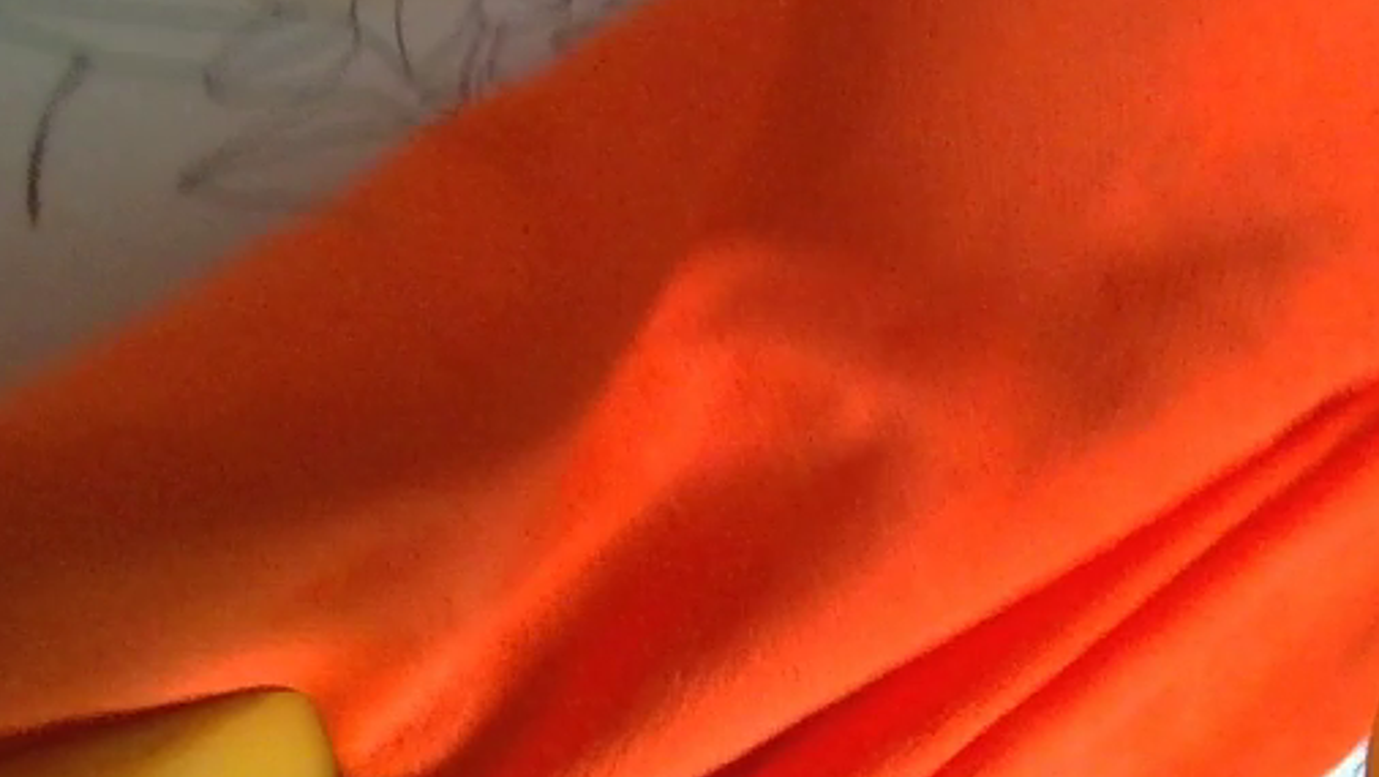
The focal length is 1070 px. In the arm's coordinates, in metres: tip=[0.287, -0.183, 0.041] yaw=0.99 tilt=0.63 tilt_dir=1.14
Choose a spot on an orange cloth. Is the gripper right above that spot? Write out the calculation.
Orange cloth: pixel (857, 467)
Spot straight below the gripper: (706, 607)
Gap right in the image: about 0.020 m
Gap up in the image: about 0.010 m
Image right, in the arm's axes = (cos(yaw), sin(yaw)) = (cos(0.99), sin(0.99)) = (0.549, 0.836)
Image up, in the arm's axes = (-sin(yaw), cos(yaw)) = (-0.836, 0.549)
Move = gap right * image right + gap up * image up = 0.020 * (0.549, 0.836) + 0.010 * (-0.836, 0.549) = (0.003, 0.022) m
Goal = tip + move = (0.287, -0.183) + (0.003, 0.022) = (0.290, -0.161) m
Distance to move = sqrt(0.003^2 + 0.022^2) = 0.022 m
Lined up (within 0.02 m)? 0.022 >= 0.02, so no
